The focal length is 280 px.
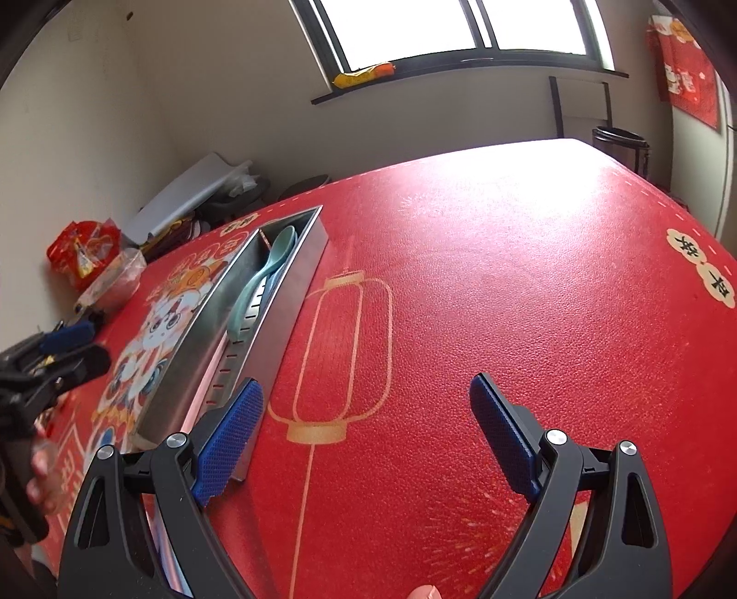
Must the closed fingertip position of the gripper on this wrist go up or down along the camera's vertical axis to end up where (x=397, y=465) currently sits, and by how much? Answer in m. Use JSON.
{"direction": "down", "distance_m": 0.043}

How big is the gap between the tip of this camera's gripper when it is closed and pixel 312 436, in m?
0.06

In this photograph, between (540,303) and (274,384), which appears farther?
(274,384)

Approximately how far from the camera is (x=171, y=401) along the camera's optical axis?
0.589 feet

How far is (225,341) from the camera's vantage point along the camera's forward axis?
0.24 meters

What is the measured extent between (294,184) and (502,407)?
1.29 m

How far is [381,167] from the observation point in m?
1.12

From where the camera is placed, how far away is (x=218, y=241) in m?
0.50

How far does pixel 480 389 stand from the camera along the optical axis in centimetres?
10.0

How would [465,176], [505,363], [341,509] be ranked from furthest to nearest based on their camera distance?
[465,176], [505,363], [341,509]

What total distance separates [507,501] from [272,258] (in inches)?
11.74

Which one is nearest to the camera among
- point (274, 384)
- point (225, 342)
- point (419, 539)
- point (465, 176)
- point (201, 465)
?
point (201, 465)

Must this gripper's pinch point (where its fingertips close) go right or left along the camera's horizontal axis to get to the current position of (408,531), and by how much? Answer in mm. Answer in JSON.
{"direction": "right", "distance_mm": 20}

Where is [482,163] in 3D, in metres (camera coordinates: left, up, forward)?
(-0.181, 0.216, 0.367)

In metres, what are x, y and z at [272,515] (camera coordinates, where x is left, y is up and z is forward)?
(0.050, -0.115, 0.121)

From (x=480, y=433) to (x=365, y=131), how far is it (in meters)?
1.20

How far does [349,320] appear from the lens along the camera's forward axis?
0.22 metres

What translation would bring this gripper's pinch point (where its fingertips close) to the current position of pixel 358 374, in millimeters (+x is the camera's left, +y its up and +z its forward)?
(4, -6, 48)

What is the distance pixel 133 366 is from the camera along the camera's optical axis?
0.945ft

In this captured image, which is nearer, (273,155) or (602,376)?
(602,376)

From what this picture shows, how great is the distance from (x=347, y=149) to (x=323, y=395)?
116.3 centimetres

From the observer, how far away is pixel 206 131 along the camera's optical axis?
101.8 cm

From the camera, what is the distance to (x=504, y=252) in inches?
8.36

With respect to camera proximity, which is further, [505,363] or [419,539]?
[505,363]

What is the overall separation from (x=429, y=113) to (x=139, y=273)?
45.25 inches

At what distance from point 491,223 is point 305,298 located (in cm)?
19.1

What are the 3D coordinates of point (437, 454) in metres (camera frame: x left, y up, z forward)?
(-0.037, -0.073, 0.124)
